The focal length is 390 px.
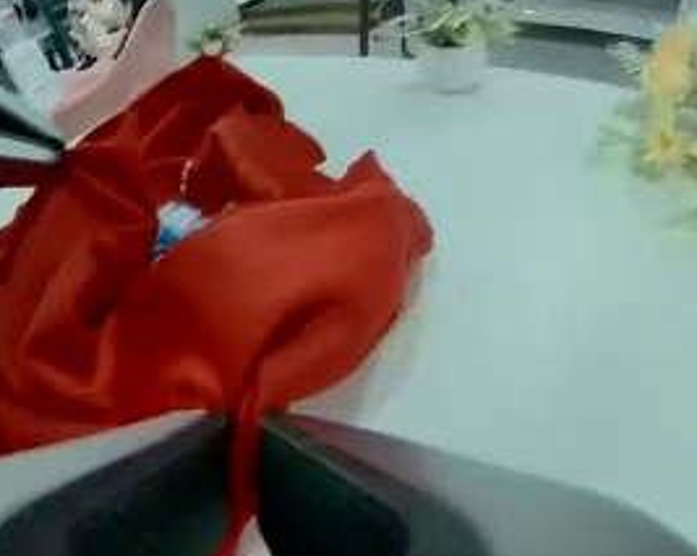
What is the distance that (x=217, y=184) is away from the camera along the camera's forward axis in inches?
9.70

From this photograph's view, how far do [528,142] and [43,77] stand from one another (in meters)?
3.86

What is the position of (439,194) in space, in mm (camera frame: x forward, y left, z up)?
(256, -60, 53)

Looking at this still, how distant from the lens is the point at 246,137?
0.25 meters

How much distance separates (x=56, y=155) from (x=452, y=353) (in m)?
0.25

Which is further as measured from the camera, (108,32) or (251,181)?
(108,32)

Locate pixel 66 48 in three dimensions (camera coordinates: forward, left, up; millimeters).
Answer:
(2850, 2751, 2309)

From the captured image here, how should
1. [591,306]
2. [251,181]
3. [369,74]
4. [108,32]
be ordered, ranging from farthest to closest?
[108,32]
[369,74]
[251,181]
[591,306]

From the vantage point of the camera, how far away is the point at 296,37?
10.176ft

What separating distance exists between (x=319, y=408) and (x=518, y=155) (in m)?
0.22

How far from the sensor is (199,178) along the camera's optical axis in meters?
0.25

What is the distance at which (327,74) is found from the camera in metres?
0.41

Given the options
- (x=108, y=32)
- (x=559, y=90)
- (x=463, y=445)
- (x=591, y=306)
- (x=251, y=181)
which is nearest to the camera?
(x=463, y=445)

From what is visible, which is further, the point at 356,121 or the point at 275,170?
the point at 356,121

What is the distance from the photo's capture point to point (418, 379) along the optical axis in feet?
0.58

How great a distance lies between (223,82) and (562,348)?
0.29 m

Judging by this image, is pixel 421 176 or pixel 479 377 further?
pixel 421 176

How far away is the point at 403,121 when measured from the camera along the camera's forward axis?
0.32 meters

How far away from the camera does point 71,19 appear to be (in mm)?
1865

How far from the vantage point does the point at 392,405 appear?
6.65 inches

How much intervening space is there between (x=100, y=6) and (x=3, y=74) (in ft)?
6.34

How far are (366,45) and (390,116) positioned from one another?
214.1 centimetres

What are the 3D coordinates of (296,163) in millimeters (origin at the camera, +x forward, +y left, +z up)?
(258, 34, 78)
